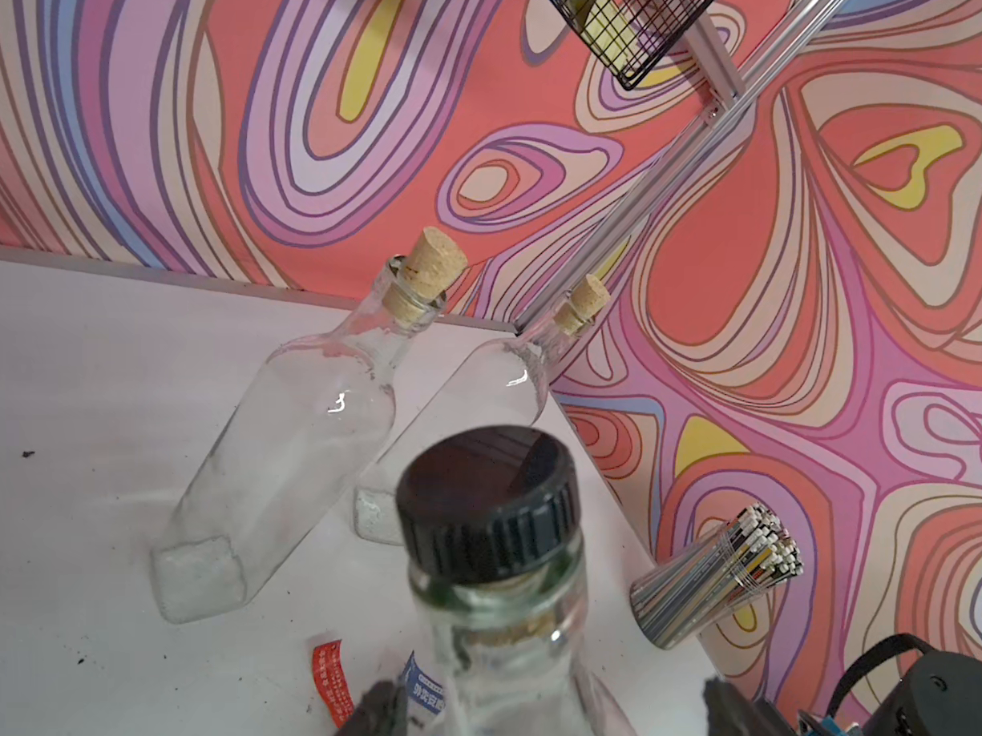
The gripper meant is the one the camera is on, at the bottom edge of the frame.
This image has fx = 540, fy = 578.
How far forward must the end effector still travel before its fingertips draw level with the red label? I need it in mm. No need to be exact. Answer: Approx. 197 millimetres.
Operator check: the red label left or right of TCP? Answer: I'd say left.
